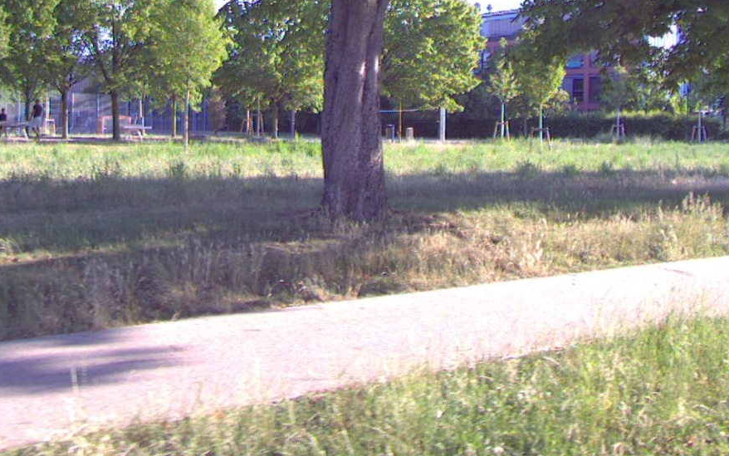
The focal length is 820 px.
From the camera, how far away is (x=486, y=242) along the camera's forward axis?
28.7ft

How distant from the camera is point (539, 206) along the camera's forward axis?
1093 centimetres

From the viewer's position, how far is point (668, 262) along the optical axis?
8.90m

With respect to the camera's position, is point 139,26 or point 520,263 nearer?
point 520,263

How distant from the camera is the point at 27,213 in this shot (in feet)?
29.3

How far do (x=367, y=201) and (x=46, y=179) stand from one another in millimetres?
6860

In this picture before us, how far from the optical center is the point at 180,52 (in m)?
28.0

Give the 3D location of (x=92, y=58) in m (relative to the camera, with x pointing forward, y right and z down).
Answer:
(33.17, -11.56, -6.88)

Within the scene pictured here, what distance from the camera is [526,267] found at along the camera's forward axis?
8165 millimetres

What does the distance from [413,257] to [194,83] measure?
92.6 ft

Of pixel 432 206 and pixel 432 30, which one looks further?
pixel 432 30

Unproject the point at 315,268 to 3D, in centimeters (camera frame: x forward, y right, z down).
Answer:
(735, -44, 34)

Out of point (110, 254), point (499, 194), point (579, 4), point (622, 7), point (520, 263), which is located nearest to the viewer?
point (110, 254)

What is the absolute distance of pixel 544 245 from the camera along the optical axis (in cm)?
910

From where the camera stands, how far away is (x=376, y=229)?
8.67 metres

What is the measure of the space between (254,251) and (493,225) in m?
3.19

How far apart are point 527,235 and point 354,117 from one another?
2207 millimetres

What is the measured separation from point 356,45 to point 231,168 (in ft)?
25.7

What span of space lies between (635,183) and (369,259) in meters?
10.0

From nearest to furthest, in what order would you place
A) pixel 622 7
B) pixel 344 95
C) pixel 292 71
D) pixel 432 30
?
pixel 344 95 < pixel 622 7 < pixel 432 30 < pixel 292 71

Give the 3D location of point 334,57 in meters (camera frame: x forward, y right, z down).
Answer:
(9.05, -0.34, -1.82)

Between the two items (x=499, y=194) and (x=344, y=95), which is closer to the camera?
(x=344, y=95)

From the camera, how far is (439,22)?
4003 centimetres
